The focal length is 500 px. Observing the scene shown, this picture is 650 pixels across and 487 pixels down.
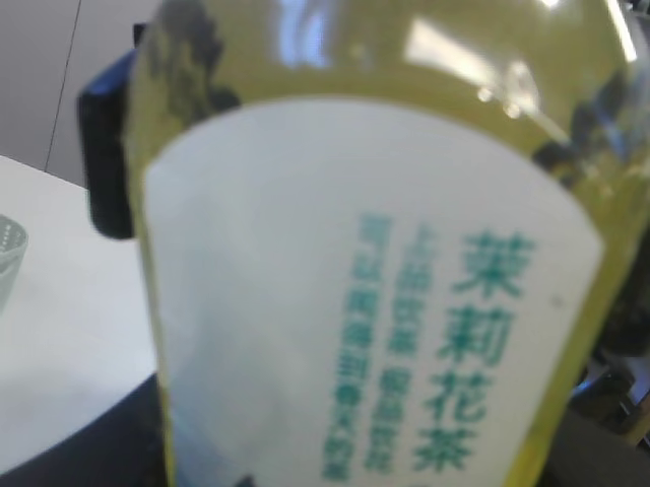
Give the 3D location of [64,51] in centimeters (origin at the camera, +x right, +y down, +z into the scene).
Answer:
(-58.5, -39.5, 113.2)

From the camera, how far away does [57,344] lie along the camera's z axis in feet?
1.462

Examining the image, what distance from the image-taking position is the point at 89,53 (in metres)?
1.133

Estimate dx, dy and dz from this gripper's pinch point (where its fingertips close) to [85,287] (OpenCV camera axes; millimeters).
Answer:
(-253, 32, 408)

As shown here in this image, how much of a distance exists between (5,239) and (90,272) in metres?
0.128

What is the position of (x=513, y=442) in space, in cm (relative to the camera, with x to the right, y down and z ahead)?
(2.3, 2.7, 6.2)

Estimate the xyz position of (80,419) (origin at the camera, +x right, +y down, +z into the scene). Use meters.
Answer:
(-0.189, 0.149, 0.390)

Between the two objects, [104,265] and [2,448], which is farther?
[104,265]

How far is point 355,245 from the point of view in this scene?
5.1 centimetres

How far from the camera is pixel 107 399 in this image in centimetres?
41.6

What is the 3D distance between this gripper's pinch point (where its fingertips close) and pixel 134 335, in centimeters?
42.8

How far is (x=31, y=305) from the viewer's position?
474 mm

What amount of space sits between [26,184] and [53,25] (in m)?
0.634

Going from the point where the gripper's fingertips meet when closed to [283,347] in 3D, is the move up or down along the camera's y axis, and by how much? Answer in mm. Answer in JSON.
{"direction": "up", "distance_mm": 18}

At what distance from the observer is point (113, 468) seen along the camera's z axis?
2.55 inches

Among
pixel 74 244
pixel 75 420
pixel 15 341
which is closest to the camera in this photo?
pixel 75 420

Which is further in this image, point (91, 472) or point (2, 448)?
point (2, 448)

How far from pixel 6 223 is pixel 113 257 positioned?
0.559ft

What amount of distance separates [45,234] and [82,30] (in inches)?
28.65

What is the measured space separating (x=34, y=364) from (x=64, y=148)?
0.937 meters

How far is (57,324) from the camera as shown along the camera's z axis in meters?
0.467

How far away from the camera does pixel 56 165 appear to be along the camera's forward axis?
1229mm

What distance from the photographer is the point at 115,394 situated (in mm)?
424

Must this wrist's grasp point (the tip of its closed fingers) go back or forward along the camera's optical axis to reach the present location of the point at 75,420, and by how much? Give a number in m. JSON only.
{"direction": "forward", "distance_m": 0.266}

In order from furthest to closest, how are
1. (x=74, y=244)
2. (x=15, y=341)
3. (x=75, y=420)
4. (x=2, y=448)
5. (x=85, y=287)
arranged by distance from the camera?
(x=74, y=244), (x=85, y=287), (x=15, y=341), (x=75, y=420), (x=2, y=448)

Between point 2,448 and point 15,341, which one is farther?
point 15,341

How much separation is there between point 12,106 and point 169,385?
4.437 ft
